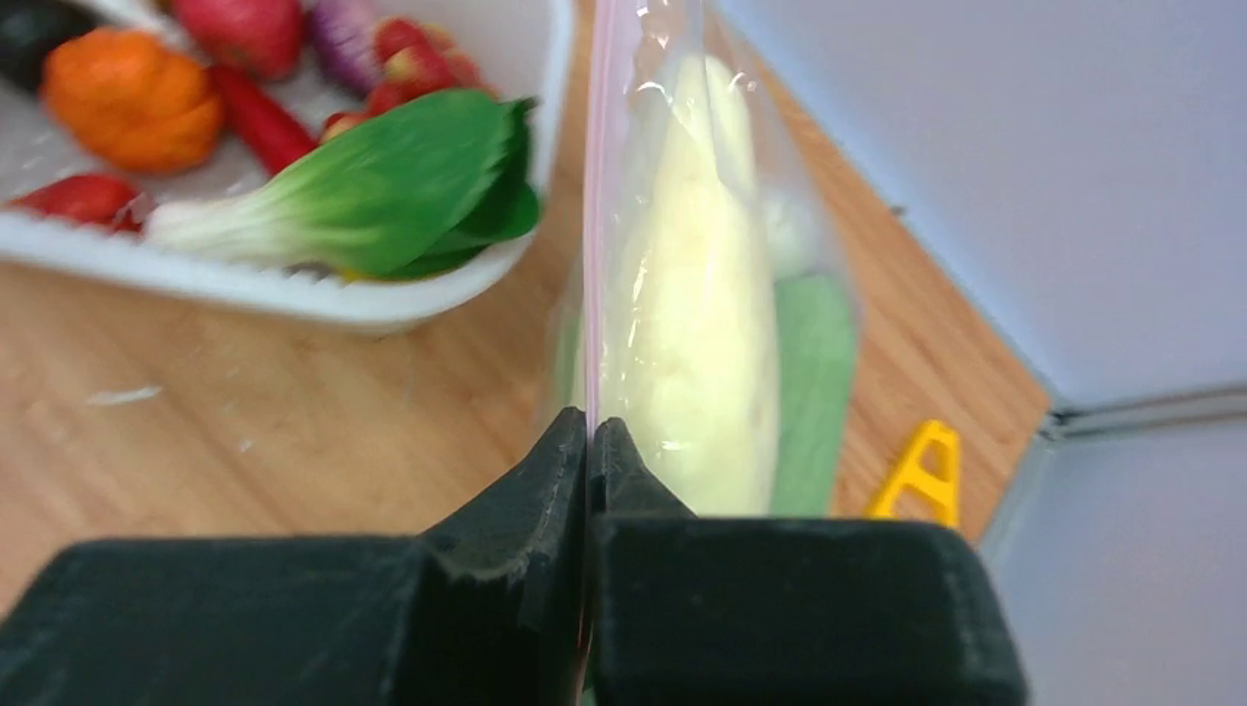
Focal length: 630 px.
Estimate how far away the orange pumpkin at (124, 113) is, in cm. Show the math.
Actual span ~ 7.3 cm
Opposite edges: (100, 156), (163, 46)
Apparent span = sqrt((163 - 100)**2 + (156 - 46)**2) = 127 px
Distance = focal length * actual span / apparent span = 630 * 7.3 / 127 = 36.2 cm
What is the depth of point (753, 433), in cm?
19.3
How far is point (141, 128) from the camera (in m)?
0.356
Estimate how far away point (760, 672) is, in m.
0.029
